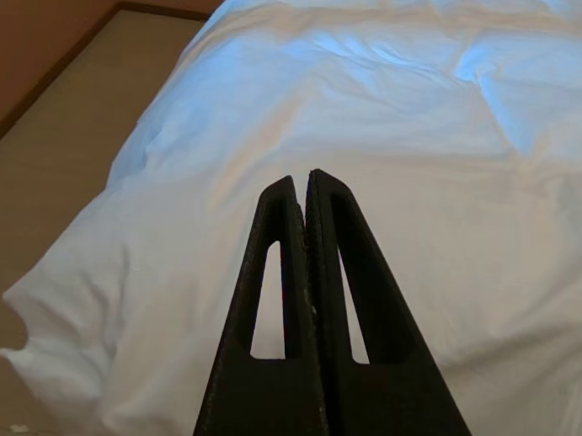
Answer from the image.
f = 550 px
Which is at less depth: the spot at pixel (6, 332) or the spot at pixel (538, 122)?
The nearer one is the spot at pixel (538, 122).
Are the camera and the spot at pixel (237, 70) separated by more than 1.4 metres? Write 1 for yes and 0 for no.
0
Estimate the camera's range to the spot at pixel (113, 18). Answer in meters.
About 2.362 metres from the camera.
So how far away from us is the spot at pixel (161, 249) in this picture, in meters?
Looks like 0.500 metres.
